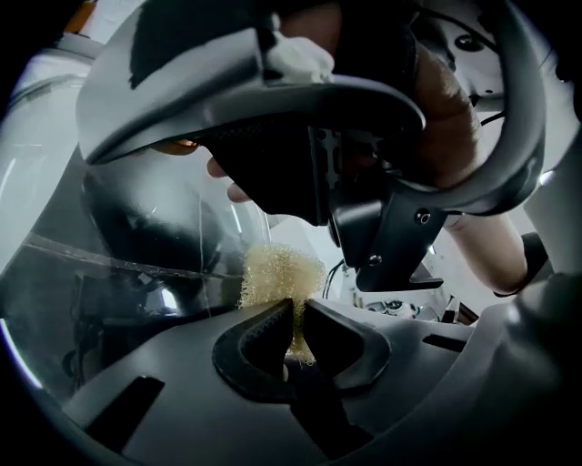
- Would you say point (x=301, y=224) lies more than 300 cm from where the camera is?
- No
